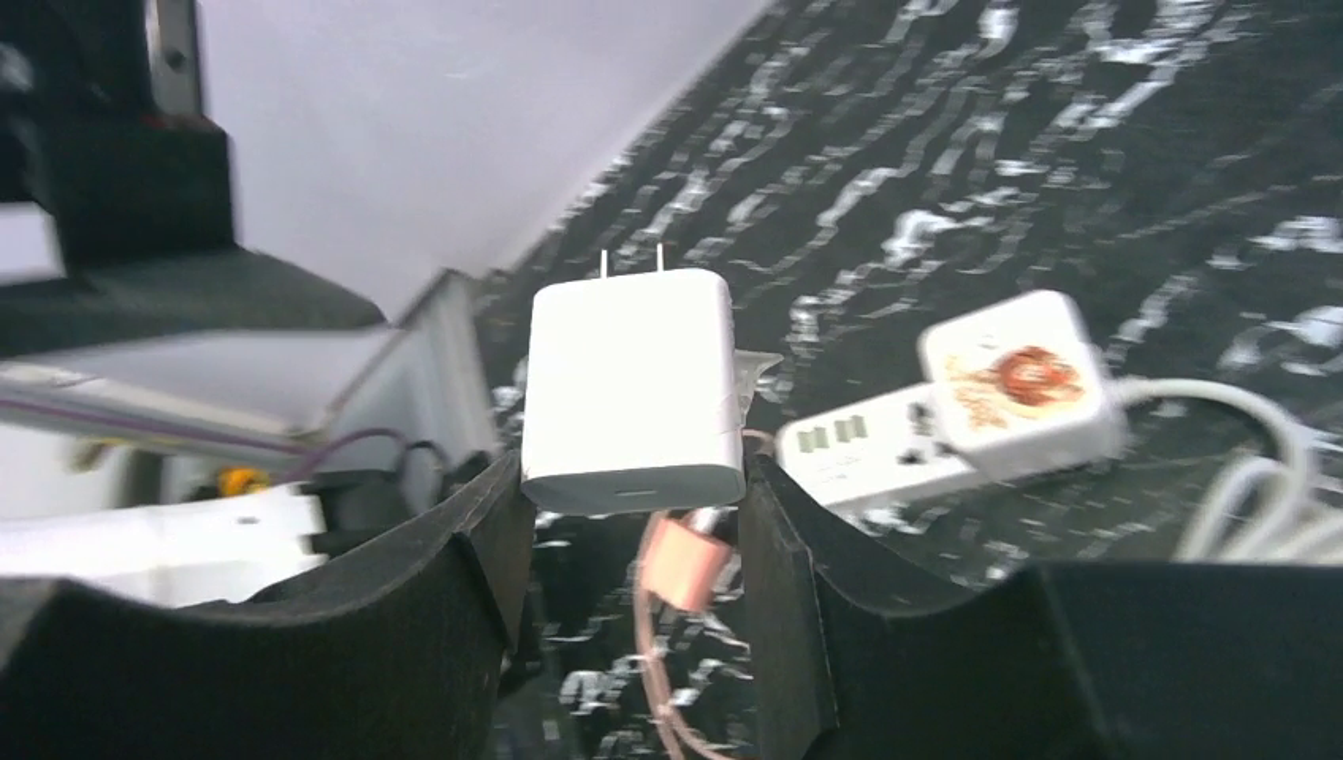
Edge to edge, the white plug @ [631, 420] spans 4.0 centimetres.
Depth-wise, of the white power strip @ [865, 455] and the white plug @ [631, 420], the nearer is the white plug.
